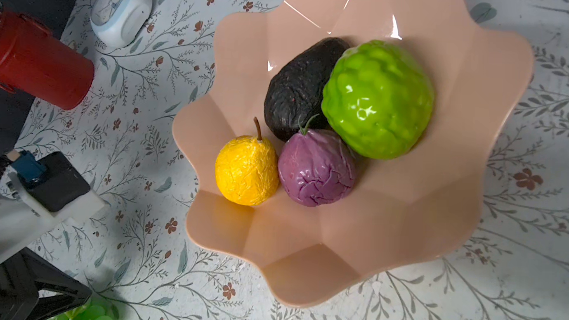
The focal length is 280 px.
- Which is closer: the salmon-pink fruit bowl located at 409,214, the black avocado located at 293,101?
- the salmon-pink fruit bowl
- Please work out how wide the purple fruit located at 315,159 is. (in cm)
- 5.6 cm
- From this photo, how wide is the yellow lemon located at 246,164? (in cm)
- 5.0 cm
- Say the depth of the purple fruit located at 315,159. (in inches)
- 7.6 in
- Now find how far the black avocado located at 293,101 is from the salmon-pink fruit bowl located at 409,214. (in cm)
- 11.6 cm
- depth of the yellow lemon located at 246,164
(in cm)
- 20.1 cm
